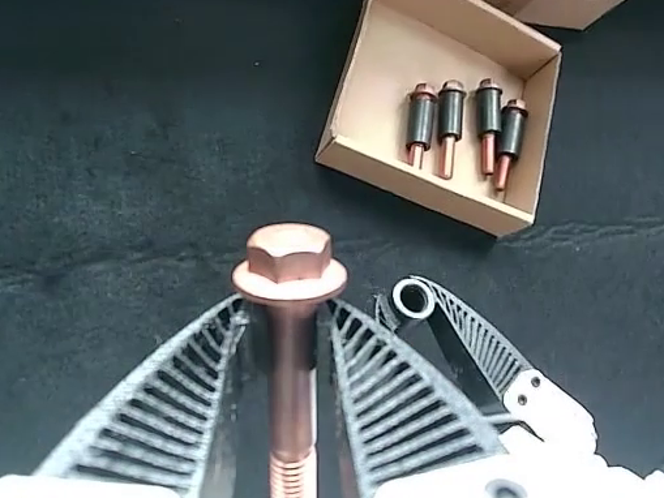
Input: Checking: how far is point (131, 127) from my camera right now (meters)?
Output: About 0.356m
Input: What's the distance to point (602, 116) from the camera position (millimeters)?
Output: About 507mm
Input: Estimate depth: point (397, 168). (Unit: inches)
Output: About 14.9in
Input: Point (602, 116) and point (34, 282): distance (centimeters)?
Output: About 45.4cm
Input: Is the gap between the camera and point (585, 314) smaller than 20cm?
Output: No
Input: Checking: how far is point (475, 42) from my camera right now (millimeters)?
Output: About 457mm
